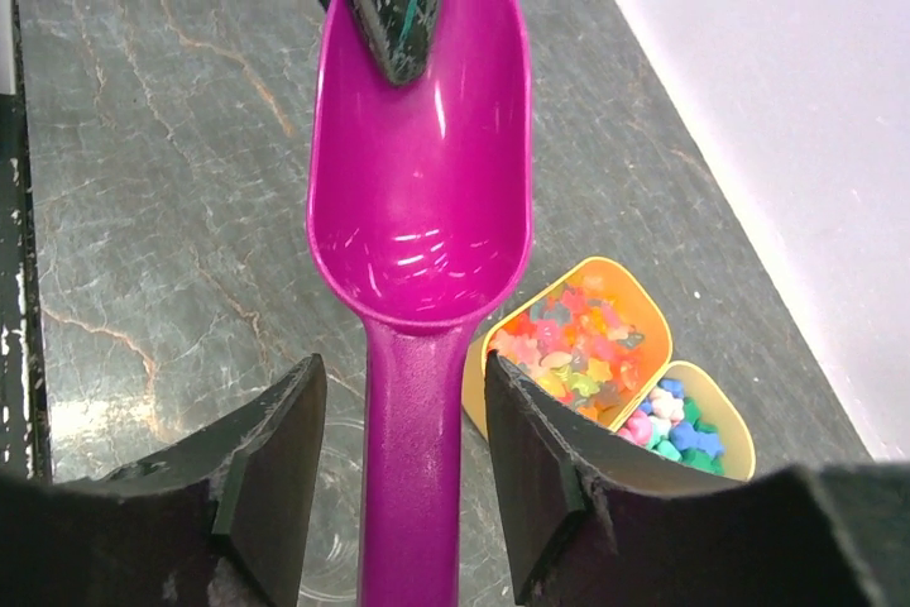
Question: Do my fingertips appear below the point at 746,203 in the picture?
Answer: Yes

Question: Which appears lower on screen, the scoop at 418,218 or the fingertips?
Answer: The fingertips

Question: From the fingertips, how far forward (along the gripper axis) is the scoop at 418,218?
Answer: Approx. 42 mm

